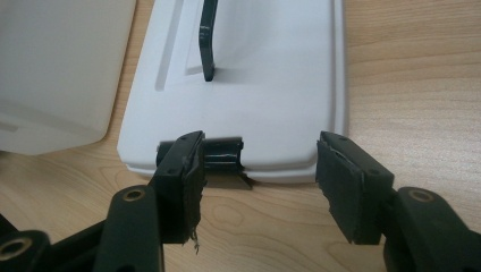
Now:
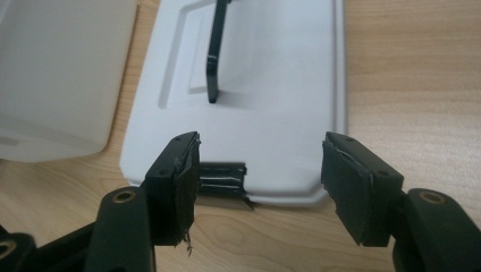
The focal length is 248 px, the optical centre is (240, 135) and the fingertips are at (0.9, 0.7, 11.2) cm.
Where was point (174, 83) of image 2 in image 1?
[171, 66]
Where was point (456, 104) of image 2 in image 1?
[462, 68]
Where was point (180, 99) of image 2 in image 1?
[178, 80]
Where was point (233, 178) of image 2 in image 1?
[229, 154]
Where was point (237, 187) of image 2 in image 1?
[234, 162]
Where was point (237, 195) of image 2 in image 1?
[234, 171]
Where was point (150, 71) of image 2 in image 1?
[148, 56]
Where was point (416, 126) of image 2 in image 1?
[420, 93]
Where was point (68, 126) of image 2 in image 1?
[67, 112]
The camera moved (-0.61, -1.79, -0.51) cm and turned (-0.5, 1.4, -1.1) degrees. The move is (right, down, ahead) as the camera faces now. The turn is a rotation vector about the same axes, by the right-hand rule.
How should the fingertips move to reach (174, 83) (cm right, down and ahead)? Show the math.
Match in image 1: (171, 66)
Lens distortion: small
With the camera's turn undone = (171, 66) rotated by (0.5, -1.4, 1.1) degrees = (166, 62)
Disparity in y = 62 − 83 = -21 px
Pixels from centre = 62 − 135 = -73 px
Depth = (focal length × move down − pixels from centre × move ahead) ÷ disparity = (248 × (-1.79) − (-73) × (-0.51)) ÷ (-21) = (-443.92 − 37.23) ÷ (-21) = -481.15 ÷ (-21) = 22.9 cm
Right of the camera = (x − centre x) × depth ÷ focal length = (174 − 240) × 22.9 ÷ 248 = -6.1 cm
Down from the camera = (y − centre y) × depth ÷ focal length = (83 − 135) × 22.9 ÷ 248 = -4.8 cm
Offset = (right, down, depth) − fingertips = (-6.1, -4.8, 22.9) − (0.9, 0.7, 11.2) = (-7.0, -5.5, 11.7) cm
Between the fingers? no
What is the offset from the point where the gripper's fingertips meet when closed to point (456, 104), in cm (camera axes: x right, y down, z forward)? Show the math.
Match in image 1: (462, 68)
Lens distortion: small
With the camera's turn undone = (462, 68) rotated by (0.5, -1.4, 1.1) degrees = (453, 71)
Disparity in y = 71 − 104 = -33 px
Pixels from centre = 71 − 135 = -64 px
Depth = (focal length × move down − pixels from centre × move ahead) ÷ disparity = (248 × (-1.79) − (-64) × (-0.51)) ÷ (-33) = (-443.92 − 32.64) ÷ (-33) = -476.56 ÷ (-33) = 14.4 cm
Right of the camera ≈ 12.7 cm
Down from the camera ≈ -1.8 cm
Offset = (right, down, depth) − fingertips = (12.7, -1.8, 14.4) − (0.9, 0.7, 11.2) = (11.8, -2.5, 3.2) cm
Between the fingers? no
